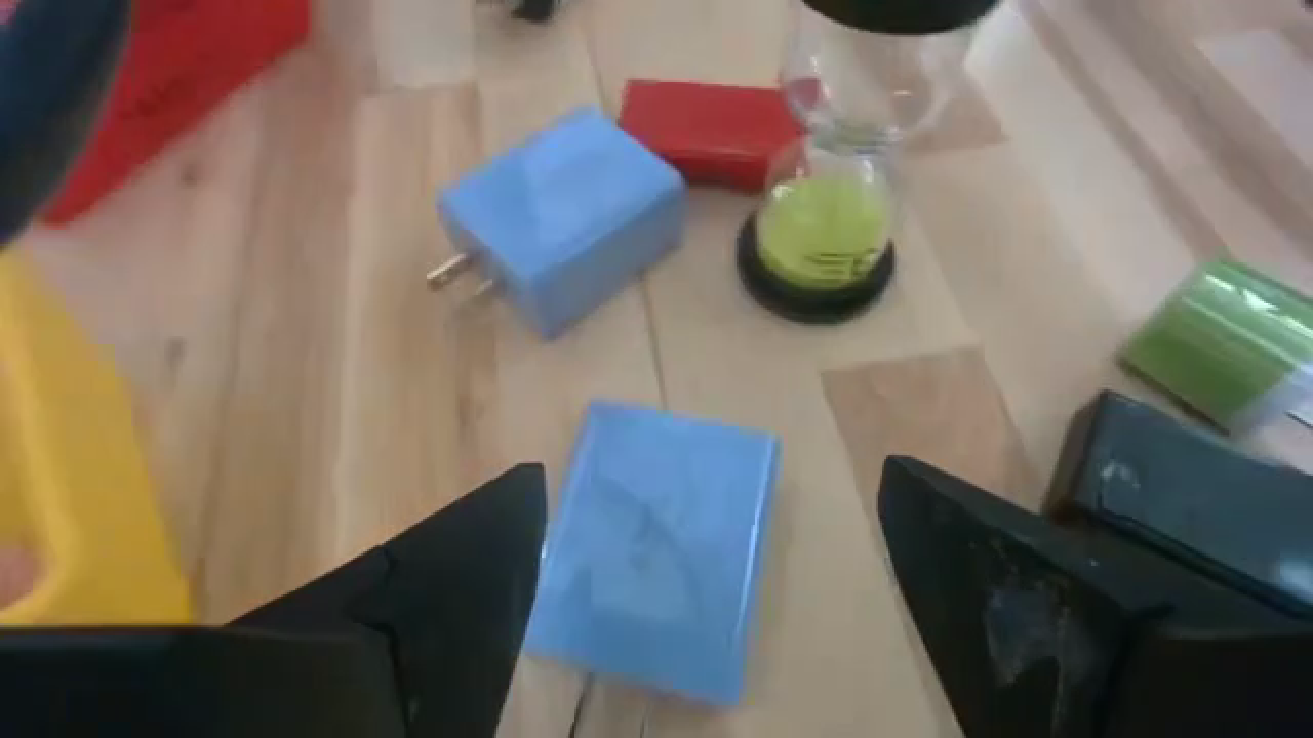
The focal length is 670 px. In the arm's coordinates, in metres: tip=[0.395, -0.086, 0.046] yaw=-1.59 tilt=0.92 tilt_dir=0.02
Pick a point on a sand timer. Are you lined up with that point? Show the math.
Sand timer: pixel (877, 50)
Spot straight below the gripper: (719, 545)
Gap right in the picture ≈ 0.031 m
Gap up in the picture ≈ 0.070 m
Picture right, in the arm's axes = (cos(yaw), sin(yaw)) = (cos(-1.59), sin(-1.59)) = (-0.019, -1.000)
Picture up, in the arm's axes = (-sin(yaw), cos(yaw)) = (1.000, -0.019)
Move = gap right · picture right + gap up · picture up = 0.031 · (-0.019, -1.000) + 0.070 · (1.000, -0.019) = (0.069, -0.032) m
Goal = tip + move = (0.395, -0.086) + (0.069, -0.032) = (0.464, -0.118) m
Distance to move = √(0.069² + (-0.032)²) = 0.076 m
Lined up (within 0.02 m)? 0.076 ≥ 0.02, so no
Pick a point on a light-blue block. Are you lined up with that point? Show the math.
Light-blue block: pixel (563, 214)
Spot straight below the gripper: (719, 545)
Gap right in the picture ≈ -0.038 m
Gap up in the picture ≈ 0.089 m
Picture right, in the arm's axes = (cos(yaw), sin(yaw)) = (cos(-1.59), sin(-1.59)) = (-0.019, -1.000)
Picture up, in the arm's axes = (-sin(yaw), cos(yaw)) = (1.000, -0.019)
Move = gap right · picture right + gap up · picture up = -0.038 · (-0.019, -1.000) + 0.089 · (1.000, -0.019) = (0.090, 0.036) m
Goal = tip + move = (0.395, -0.086) + (0.090, 0.036) = (0.485, -0.050) m
Distance to move = √(0.090² + 0.036²) = 0.097 m
Lined up (within 0.02 m)? 0.097 ≥ 0.02, so no
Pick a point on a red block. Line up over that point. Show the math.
Red block: pixel (712, 126)
Spot straight below the gripper: (719, 545)
Gap right in the picture ≈ 0.004 m
Gap up in the picture ≈ 0.135 m
Picture right, in the arm's axes = (cos(yaw), sin(yaw)) = (cos(-1.59), sin(-1.59)) = (-0.019, -1.000)
Picture up, in the arm's axes = (-sin(yaw), cos(yaw)) = (1.000, -0.019)
Move = gap right · picture right + gap up · picture up = 0.004 · (-0.019, -1.000) + 0.135 · (1.000, -0.019) = (0.135, -0.007) m
Goal = tip + move = (0.395, -0.086) + (0.135, -0.007) = (0.530, -0.093) m
Distance to move = √(0.135² + (-0.007)²) = 0.135 m
Lined up to begin with (within 0.02 m)? 0.135 ≥ 0.02, so no
